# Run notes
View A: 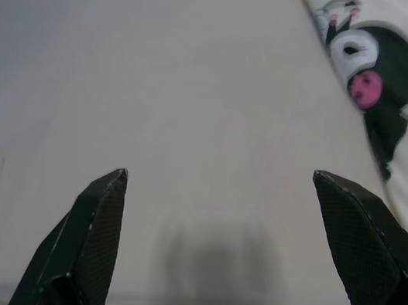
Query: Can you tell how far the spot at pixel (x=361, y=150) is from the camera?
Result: 34.0cm
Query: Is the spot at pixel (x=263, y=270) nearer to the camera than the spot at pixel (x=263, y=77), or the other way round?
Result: The spot at pixel (x=263, y=270)
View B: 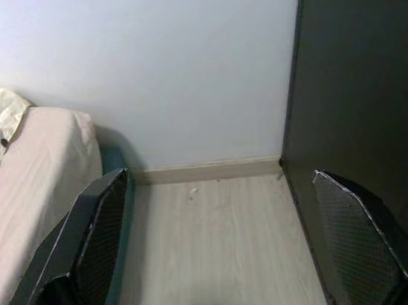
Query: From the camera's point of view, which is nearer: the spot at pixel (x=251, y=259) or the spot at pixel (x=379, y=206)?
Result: The spot at pixel (x=379, y=206)
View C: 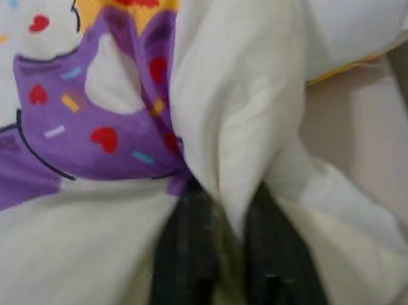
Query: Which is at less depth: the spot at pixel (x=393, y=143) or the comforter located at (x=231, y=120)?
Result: The comforter located at (x=231, y=120)
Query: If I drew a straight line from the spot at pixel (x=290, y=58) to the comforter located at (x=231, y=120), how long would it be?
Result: 2.8cm
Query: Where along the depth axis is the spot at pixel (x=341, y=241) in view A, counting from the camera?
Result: 9.4cm
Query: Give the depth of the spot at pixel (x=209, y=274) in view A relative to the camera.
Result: 31.2cm
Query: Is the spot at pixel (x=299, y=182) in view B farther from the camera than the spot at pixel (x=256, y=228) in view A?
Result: Yes
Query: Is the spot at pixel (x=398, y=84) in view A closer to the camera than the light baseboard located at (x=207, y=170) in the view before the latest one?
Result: Yes
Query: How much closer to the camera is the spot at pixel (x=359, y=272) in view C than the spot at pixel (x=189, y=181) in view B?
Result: 92.7cm
